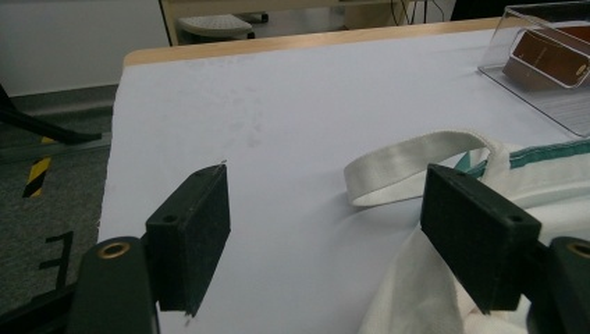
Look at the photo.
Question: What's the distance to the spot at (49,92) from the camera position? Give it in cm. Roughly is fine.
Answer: Approximately 120 centimeters.

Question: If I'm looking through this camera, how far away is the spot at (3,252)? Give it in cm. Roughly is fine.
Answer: Roughly 83 centimeters.

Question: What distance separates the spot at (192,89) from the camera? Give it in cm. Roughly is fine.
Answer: Approximately 33 centimeters.

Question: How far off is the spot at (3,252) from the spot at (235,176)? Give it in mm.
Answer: Around 988 millimeters, point to point.

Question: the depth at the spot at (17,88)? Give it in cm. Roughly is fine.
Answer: It's 116 centimeters away.

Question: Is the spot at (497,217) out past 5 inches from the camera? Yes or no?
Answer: no

